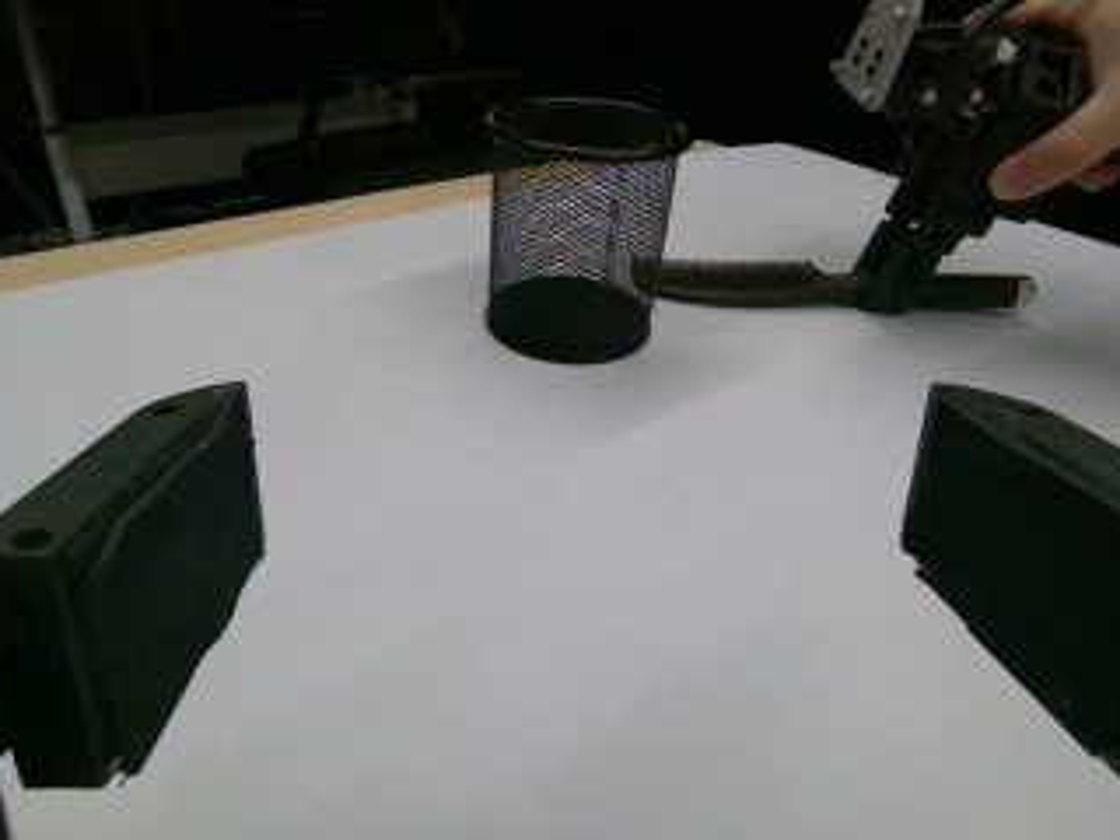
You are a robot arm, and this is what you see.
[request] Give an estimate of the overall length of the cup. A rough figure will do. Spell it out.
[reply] One hundred twenty-six millimetres.
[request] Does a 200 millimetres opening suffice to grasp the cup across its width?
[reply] Yes.
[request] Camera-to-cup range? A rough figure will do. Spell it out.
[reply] Two hundred ninety-eight millimetres.
